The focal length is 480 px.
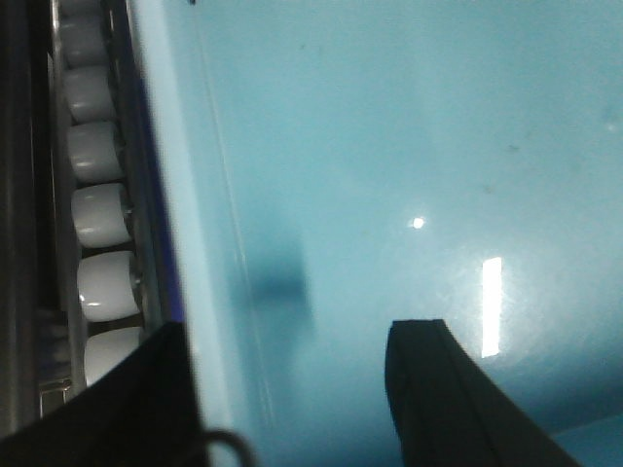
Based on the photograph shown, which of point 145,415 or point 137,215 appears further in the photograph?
point 137,215

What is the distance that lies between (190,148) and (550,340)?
168 millimetres

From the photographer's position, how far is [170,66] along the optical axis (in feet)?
0.399

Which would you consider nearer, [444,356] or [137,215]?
[444,356]

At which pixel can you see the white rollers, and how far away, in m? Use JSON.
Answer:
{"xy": [101, 214], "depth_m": 0.248}

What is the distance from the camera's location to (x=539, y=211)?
0.202 meters

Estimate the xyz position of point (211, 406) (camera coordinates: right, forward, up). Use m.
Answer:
(-0.019, 0.104, -0.042)

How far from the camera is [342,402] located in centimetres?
19.9

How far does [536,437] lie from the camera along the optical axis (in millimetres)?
71

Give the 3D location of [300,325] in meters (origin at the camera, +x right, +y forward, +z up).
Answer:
(0.000, 0.207, -0.049)

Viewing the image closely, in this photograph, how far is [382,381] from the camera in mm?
203

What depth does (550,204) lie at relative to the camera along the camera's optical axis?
0.664 feet

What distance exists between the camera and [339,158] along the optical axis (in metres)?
0.205

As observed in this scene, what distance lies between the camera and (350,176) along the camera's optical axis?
0.204 metres

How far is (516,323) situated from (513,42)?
118 millimetres

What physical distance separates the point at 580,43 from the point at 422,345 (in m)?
0.178

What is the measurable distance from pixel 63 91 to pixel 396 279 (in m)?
0.210

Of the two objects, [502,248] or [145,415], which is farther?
[502,248]
